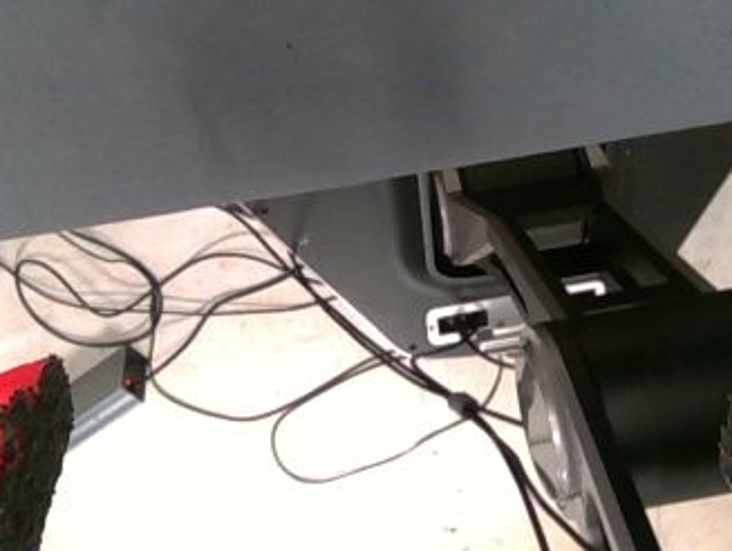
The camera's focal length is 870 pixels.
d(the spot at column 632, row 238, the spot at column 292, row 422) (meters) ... 0.951
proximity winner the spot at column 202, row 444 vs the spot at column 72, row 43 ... spot at column 72, row 43
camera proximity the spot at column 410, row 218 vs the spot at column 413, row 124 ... spot at column 413, row 124
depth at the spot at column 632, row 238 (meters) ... 0.724
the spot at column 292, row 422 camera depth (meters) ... 1.561
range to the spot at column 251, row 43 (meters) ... 0.206
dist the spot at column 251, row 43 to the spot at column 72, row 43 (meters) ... 0.042
